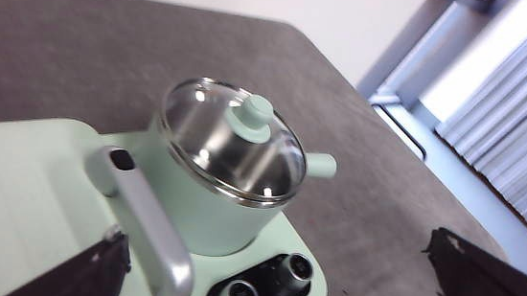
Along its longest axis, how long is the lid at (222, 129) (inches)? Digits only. 5.9
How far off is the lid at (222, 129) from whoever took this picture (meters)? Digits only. 0.396
